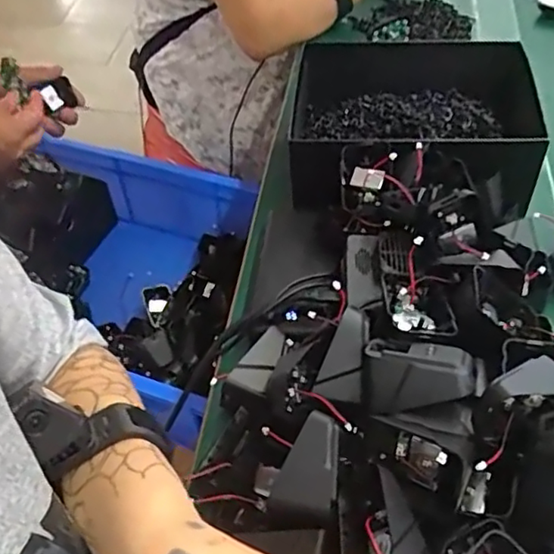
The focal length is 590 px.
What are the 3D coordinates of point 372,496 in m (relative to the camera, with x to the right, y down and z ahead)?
(0.057, 0.130, 0.338)

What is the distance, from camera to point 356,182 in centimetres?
54.4

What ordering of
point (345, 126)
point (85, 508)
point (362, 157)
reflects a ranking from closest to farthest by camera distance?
1. point (85, 508)
2. point (362, 157)
3. point (345, 126)

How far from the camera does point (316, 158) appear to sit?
1.823 feet

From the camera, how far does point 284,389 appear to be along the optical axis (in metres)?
0.395

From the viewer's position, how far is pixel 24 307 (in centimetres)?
32.6

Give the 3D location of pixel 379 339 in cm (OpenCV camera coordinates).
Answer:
(6.7, 4.1, 38.2)

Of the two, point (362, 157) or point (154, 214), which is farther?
point (154, 214)

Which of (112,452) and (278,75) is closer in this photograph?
(112,452)

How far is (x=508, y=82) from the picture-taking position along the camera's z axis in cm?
62.5

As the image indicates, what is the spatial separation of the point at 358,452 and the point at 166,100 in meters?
0.837

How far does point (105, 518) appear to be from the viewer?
25.1 centimetres

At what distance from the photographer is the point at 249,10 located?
83.8 cm

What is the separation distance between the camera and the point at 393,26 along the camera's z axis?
806 mm

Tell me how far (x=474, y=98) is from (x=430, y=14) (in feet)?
0.892

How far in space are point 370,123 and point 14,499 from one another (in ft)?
1.694

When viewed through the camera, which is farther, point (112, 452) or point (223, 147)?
point (223, 147)

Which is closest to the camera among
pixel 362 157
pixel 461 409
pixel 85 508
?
pixel 85 508

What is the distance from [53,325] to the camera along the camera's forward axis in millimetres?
354

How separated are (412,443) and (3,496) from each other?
221 mm

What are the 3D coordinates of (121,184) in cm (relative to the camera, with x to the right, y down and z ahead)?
(-26.1, -15.3, 102.8)

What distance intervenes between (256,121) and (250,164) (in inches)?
3.18

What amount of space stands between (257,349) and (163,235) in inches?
25.24
